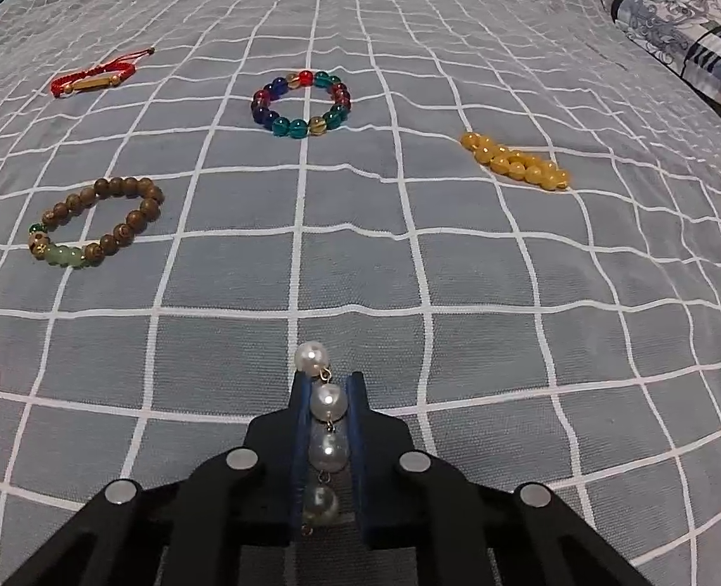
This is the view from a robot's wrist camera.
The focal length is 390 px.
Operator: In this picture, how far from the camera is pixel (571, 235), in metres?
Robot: 0.171 metres
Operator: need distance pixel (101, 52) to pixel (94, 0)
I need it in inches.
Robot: 16.9 inches
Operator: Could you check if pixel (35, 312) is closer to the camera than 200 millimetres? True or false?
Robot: True
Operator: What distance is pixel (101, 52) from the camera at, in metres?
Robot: 0.264 metres
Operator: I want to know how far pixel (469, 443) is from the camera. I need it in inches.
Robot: 4.6 inches
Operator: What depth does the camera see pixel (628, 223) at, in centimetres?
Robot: 18.4 centimetres
